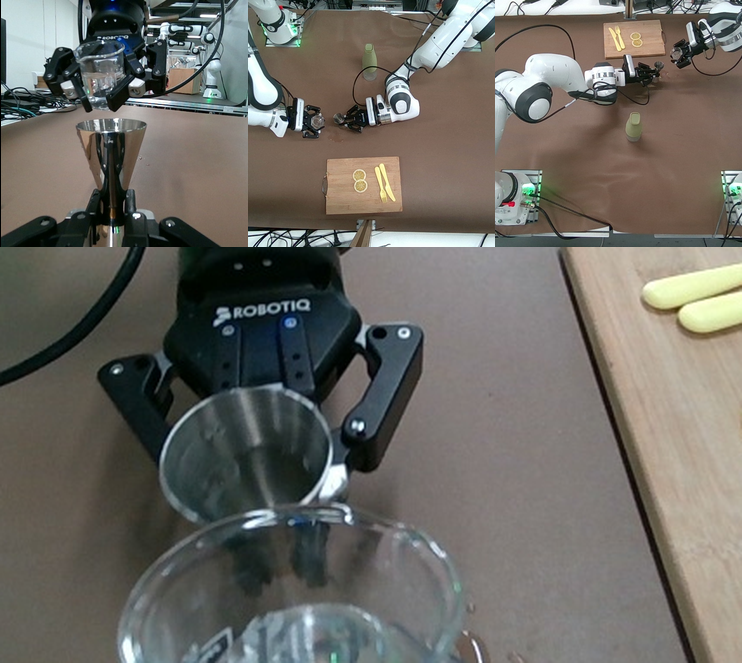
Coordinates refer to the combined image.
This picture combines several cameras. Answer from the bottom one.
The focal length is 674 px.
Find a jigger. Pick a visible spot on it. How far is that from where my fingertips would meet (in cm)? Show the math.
Where the fingertips would meet: pixel (338, 635), depth ~ 16.4 cm
Jigger: pixel (245, 459), depth ~ 21.9 cm
Ahead = object depth - fingertip depth = 21.9 - 16.4 = 5.5 cm
Right of the fingertips ~ -3.4 cm
Down from the fingertips ~ -3.7 cm
Total distance = sqrt(ahead**2 + right**2 + down**2) = sqrt(5.5**2 + (-3.4)**2 + (-3.7)**2) = 7.4 cm
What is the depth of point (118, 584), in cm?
32.1
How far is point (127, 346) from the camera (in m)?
0.43
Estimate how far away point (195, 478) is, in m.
0.21
